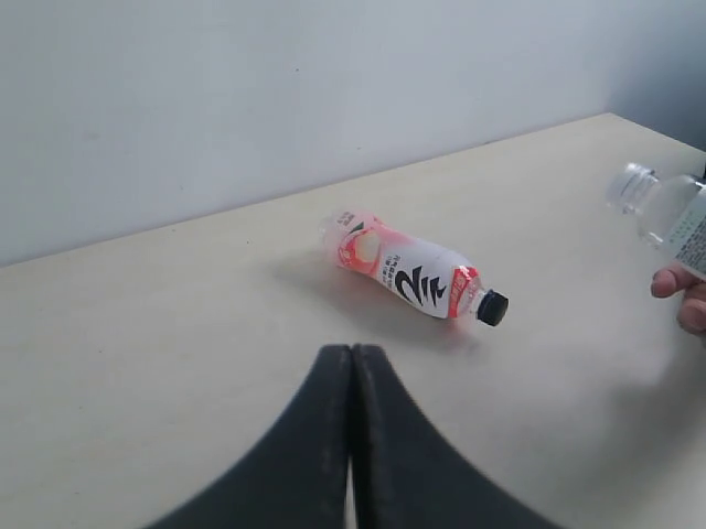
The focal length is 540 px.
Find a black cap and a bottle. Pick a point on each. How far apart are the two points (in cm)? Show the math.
Black cap: pixel (493, 305), depth ≈ 49.9 cm
Bottle: pixel (427, 274), depth ≈ 50.6 cm
Offset in the image plane ≈ 6.6 cm
Depth offset = 50.6 − 49.9 = 0.7 cm
Straight-line distance = √(offset in the image plane² + depth offset²) = √(6.6² + 0.7²) = 6.6 cm
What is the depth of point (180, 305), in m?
0.540
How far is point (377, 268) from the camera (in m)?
0.538
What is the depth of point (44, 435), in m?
0.419
